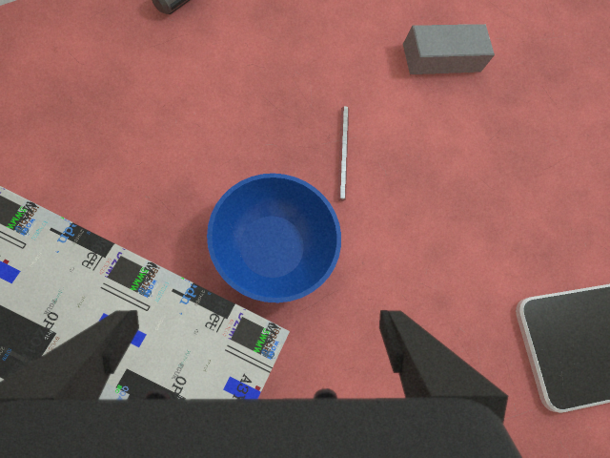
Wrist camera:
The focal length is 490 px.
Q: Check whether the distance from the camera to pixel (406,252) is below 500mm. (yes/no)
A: Yes.
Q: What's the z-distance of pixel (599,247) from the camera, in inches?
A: Depth: 14.7in.
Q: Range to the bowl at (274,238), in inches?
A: I'd estimate 13.1in.
